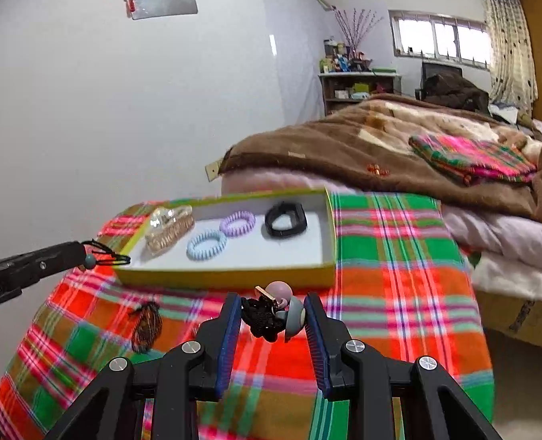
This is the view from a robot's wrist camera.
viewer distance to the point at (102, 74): 69 centimeters
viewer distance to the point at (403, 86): 193 centimeters
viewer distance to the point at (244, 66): 130 centimeters
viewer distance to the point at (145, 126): 93 centimeters
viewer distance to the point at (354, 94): 198 centimeters
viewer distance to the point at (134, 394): 6 centimeters
